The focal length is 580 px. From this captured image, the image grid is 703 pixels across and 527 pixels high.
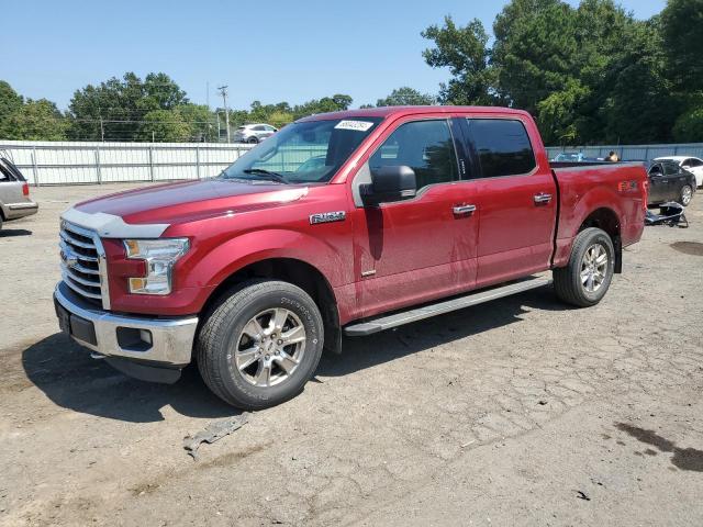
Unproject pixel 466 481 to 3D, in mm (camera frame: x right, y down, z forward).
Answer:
(612, 1163, 3066)

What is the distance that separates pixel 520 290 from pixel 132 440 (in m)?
3.54

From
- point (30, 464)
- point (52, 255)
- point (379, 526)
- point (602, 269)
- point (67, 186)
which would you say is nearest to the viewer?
point (379, 526)

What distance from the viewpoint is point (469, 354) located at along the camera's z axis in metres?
4.96

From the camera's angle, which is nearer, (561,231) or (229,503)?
(229,503)

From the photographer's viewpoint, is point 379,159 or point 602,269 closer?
point 379,159

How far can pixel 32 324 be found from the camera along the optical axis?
19.0 ft

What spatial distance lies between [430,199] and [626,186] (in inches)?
122

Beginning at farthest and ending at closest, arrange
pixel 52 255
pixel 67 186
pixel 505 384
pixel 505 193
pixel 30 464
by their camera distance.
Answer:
pixel 67 186 → pixel 52 255 → pixel 505 193 → pixel 505 384 → pixel 30 464

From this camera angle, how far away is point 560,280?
20.4 ft

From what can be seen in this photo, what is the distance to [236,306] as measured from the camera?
3629mm

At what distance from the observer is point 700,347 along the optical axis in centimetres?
508

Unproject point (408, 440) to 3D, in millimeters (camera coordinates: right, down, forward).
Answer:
(344, 1078, 3494)

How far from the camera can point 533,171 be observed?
5484 millimetres

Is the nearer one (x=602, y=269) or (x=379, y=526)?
(x=379, y=526)

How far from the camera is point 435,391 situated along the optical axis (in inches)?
165

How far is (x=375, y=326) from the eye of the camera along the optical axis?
4188 millimetres

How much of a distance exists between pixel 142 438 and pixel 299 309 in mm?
1266

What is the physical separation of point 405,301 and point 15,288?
17.9ft

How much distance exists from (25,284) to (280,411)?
527cm

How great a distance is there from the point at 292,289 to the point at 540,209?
2.79m

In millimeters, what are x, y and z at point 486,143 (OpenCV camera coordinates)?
(1215, -1086, 5191)

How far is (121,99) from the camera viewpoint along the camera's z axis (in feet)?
243
